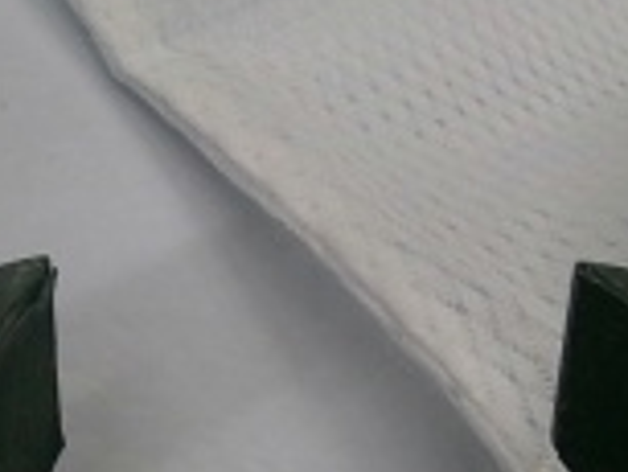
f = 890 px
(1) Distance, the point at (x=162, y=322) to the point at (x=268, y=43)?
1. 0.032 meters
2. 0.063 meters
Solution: 2
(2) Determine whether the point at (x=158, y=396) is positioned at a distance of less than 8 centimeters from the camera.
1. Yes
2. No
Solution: 2
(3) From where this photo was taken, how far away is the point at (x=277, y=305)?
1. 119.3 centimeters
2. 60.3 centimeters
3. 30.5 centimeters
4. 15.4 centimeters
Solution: 4
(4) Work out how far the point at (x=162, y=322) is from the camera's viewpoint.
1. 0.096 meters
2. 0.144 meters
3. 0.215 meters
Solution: 2
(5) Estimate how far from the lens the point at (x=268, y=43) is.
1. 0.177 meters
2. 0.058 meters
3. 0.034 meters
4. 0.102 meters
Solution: 1
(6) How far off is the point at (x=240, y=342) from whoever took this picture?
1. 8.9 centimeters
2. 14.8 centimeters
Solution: 2
